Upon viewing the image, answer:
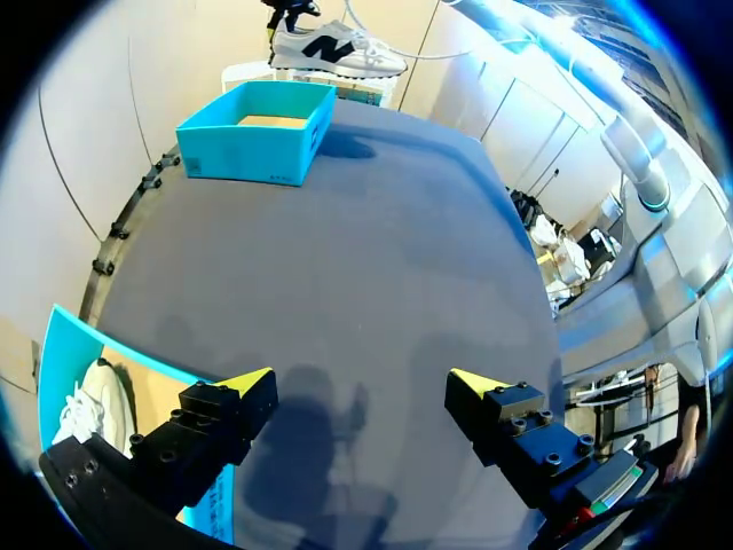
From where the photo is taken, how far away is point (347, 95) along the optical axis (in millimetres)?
1507

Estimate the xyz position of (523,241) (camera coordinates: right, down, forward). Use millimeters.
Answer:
(459, -113, 580)

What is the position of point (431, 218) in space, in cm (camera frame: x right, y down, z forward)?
(15.1, -14.0, 51.9)

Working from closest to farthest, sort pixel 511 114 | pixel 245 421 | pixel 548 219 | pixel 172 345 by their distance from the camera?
1. pixel 245 421
2. pixel 172 345
3. pixel 511 114
4. pixel 548 219

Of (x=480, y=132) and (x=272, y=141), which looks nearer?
(x=272, y=141)

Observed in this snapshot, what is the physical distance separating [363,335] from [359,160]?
44.8 centimetres

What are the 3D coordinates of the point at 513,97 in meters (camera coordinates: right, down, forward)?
(1.292, -1.577, 1.333)

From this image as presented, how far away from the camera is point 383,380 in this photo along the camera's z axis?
0.324m

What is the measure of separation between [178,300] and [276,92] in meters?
0.670

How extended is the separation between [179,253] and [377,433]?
1.441ft

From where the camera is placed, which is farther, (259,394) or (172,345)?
(172,345)

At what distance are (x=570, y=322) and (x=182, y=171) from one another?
1316 millimetres

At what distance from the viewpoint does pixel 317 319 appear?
349 mm

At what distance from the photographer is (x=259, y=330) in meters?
0.320

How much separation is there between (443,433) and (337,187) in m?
0.512

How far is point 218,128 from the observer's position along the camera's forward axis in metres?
0.335

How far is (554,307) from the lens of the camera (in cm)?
103.4

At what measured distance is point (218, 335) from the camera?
0.300 m

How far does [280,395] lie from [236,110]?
77.2cm

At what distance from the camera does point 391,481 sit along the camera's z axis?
24.9 cm

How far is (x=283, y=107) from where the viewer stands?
1.979ft

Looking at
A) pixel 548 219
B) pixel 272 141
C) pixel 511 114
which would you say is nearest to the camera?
pixel 272 141
